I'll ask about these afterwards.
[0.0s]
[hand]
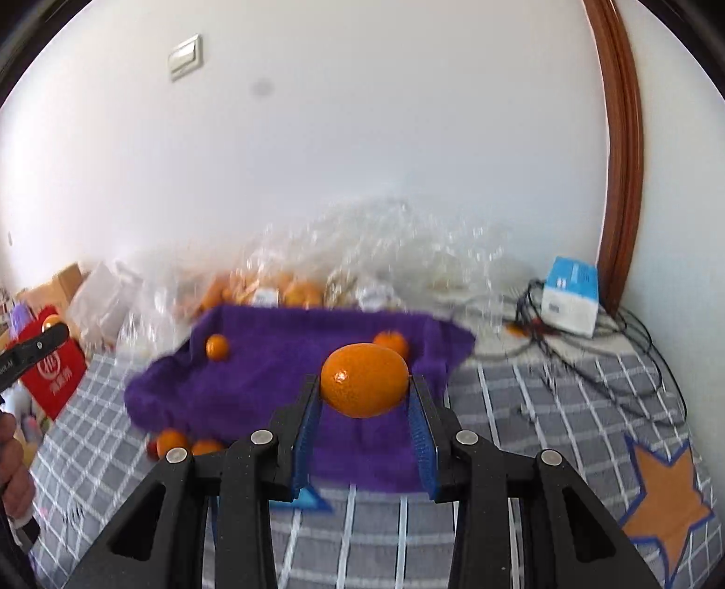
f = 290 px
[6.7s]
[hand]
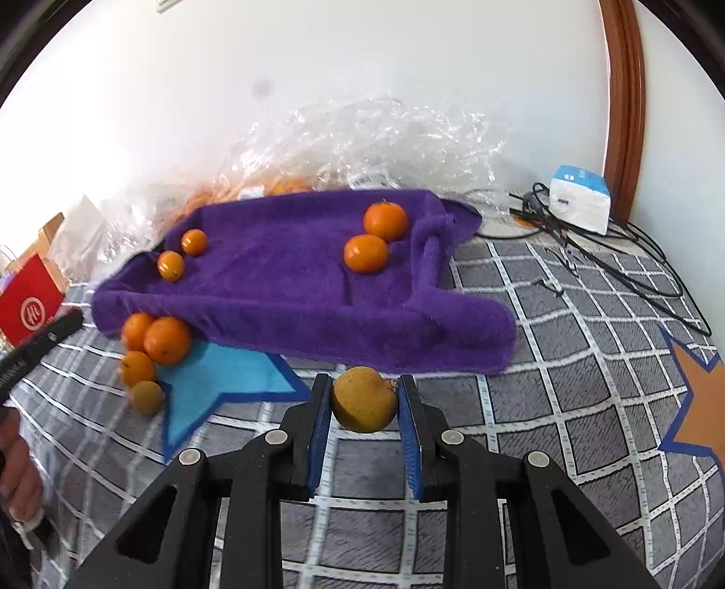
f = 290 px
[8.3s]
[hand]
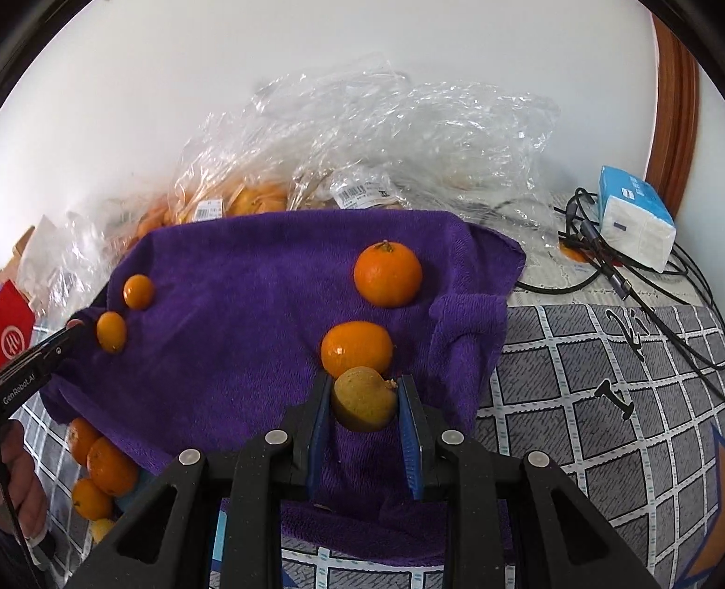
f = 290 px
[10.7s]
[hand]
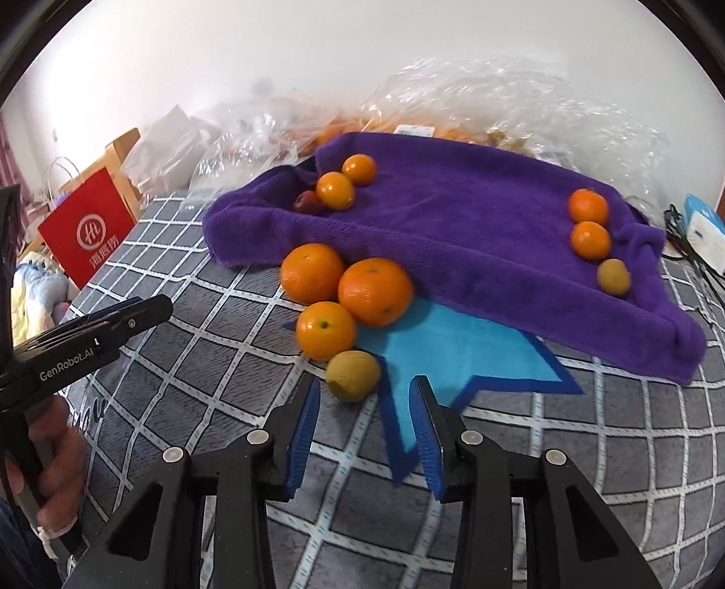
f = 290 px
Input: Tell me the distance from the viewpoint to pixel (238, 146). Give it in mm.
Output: 328 mm
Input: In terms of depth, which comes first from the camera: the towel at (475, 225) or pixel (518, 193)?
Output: The towel at (475, 225)
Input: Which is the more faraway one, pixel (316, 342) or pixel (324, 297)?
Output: Pixel (324, 297)
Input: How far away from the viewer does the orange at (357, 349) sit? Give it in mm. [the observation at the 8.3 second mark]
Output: 136 mm
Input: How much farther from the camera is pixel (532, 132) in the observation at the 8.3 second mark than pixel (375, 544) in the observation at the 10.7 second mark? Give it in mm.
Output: 133 mm
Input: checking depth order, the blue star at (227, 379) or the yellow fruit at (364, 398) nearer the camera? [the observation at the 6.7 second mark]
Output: The yellow fruit
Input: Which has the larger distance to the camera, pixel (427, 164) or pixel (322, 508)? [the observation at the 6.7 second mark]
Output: Pixel (427, 164)
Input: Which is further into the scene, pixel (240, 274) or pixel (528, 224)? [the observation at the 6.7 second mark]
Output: Pixel (528, 224)
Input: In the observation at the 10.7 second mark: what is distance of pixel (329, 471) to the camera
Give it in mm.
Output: 108 mm
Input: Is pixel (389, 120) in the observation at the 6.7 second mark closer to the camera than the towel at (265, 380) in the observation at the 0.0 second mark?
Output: No
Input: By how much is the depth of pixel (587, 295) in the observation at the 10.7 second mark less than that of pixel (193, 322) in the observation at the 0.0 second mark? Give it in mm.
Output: 286 mm
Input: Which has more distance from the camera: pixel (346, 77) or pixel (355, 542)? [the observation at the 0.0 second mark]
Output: Pixel (346, 77)
